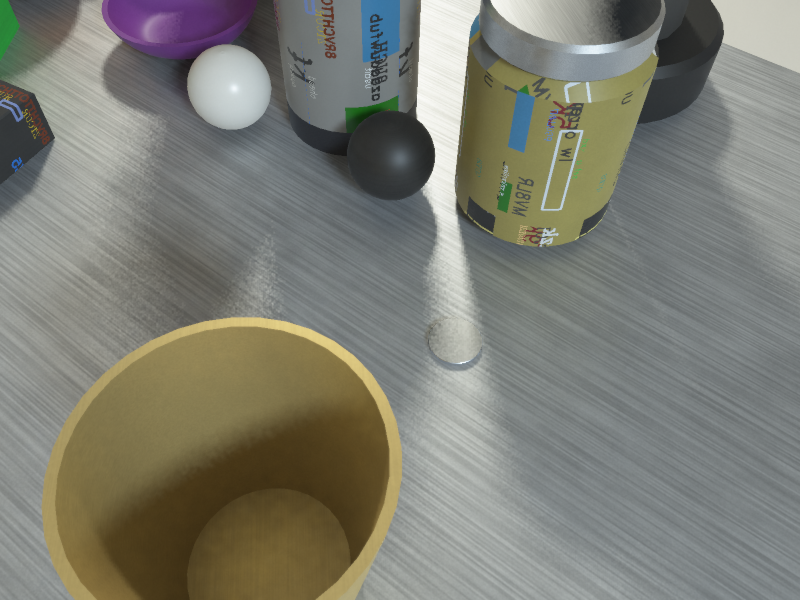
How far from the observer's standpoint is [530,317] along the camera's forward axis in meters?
0.31

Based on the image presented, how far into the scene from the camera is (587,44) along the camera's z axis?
251 mm

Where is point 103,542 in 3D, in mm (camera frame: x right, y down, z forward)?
(-76, 62, 192)

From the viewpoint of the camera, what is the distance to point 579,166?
290 mm

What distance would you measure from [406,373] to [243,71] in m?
0.16

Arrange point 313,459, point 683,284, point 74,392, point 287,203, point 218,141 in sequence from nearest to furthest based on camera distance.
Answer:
point 313,459
point 74,392
point 683,284
point 287,203
point 218,141

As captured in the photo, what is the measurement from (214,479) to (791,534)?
0.650 feet

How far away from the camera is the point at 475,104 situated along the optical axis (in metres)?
0.29

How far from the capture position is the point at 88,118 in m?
0.38

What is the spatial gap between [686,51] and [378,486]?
27.7cm

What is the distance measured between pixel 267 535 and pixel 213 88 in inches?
8.04

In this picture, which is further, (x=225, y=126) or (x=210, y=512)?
(x=225, y=126)

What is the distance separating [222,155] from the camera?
36.6 cm

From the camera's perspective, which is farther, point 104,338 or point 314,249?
point 314,249

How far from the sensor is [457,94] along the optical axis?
0.40 meters

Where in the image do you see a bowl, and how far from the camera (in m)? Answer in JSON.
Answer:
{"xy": [177, 24], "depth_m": 0.421}

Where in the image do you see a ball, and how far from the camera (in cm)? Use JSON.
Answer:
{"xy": [391, 155], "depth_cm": 31.9}

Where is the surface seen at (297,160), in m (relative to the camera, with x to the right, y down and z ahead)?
(-0.050, -0.068, 0.365)

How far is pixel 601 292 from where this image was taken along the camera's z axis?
0.32 metres
